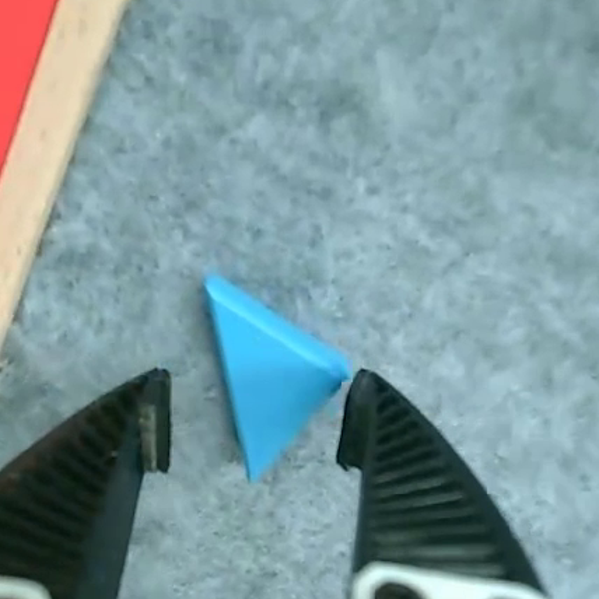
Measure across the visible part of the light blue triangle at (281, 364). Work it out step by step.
True size ≈ 2.6 cm
Opposite edges: (222, 380), (339, 350)
Size in the image = √((339 − 222)² + (380 − 350)²) = 121 px
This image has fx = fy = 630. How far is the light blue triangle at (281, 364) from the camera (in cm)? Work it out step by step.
Depth = focal length × true size ÷ size in the image = 630 × 2.6 ÷ 121 = 13.5 cm
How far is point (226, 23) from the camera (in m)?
0.11
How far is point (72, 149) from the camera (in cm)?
11.7
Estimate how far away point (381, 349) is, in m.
0.14
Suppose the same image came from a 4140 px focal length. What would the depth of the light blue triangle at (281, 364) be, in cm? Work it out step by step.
Depth = focal length × true size ÷ size in the image = 4140 × 2.6 ÷ 121 = 89.0 cm
